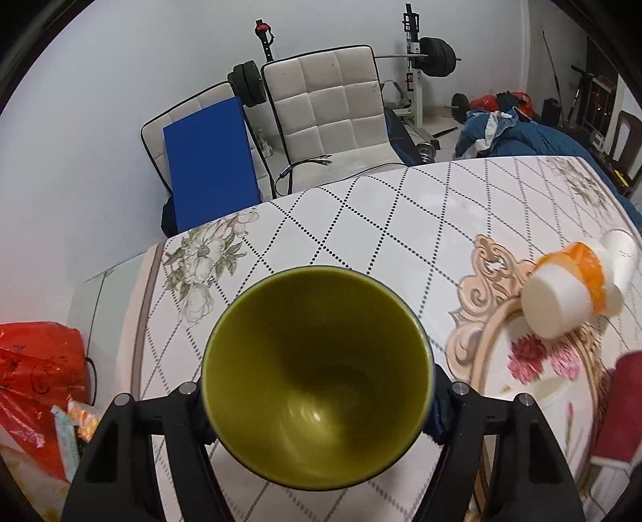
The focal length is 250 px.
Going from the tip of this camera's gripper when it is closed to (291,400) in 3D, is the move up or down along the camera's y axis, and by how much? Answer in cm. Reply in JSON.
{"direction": "down", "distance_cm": 2.8}

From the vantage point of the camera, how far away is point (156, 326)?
0.793 ft

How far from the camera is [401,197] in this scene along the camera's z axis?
0.27 m

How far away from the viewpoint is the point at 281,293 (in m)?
0.09

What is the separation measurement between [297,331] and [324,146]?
0.89 meters

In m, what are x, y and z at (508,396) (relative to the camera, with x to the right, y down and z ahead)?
(0.151, 0.100, 0.139)

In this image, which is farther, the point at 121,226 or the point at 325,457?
the point at 121,226

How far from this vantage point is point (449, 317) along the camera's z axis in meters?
0.19

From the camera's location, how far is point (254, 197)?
0.69 meters

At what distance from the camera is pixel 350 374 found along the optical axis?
11.9 centimetres

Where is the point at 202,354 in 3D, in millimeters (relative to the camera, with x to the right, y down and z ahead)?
(-119, 80, 214)

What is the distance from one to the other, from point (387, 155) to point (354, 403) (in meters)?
0.88

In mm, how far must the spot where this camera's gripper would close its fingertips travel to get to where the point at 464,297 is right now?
142

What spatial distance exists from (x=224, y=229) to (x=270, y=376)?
0.25m

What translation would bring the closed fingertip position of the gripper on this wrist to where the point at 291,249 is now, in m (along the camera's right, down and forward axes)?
(-0.032, -0.059, 0.128)

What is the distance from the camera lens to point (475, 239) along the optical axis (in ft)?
0.73

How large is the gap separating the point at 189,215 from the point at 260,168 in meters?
0.30

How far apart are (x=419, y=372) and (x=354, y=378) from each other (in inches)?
2.11

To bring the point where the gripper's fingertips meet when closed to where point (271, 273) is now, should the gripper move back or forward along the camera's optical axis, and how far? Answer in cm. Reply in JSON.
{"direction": "forward", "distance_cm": 11.8}

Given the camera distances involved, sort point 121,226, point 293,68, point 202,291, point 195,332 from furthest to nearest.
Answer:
point 293,68 > point 121,226 > point 202,291 > point 195,332

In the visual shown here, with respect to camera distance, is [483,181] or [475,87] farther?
[475,87]

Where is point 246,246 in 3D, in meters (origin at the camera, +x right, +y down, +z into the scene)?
(-0.087, -0.031, 0.275)

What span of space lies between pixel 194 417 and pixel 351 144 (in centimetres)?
95.5

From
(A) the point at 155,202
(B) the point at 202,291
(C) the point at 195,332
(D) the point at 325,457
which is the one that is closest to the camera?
(D) the point at 325,457

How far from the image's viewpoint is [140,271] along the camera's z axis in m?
0.30

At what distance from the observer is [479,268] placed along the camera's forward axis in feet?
0.67

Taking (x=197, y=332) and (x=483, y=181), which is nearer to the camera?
(x=197, y=332)
